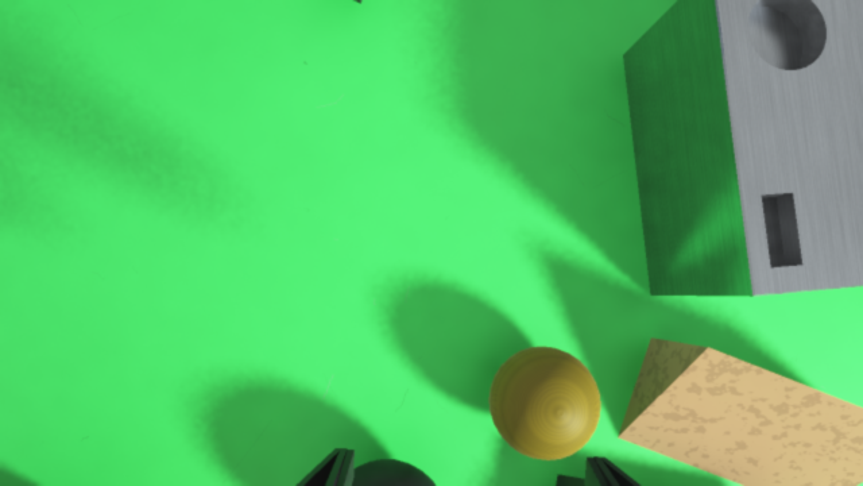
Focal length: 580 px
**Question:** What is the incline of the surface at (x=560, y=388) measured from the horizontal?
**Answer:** 24°

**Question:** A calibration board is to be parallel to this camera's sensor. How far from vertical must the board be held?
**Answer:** 83°

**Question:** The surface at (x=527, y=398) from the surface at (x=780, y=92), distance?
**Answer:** 12.0 centimeters

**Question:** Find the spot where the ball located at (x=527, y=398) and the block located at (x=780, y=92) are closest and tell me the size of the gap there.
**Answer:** 4.2 centimeters

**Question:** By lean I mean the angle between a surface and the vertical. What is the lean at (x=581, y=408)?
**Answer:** 65°

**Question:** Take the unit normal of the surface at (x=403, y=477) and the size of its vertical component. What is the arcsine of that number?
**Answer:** 22°

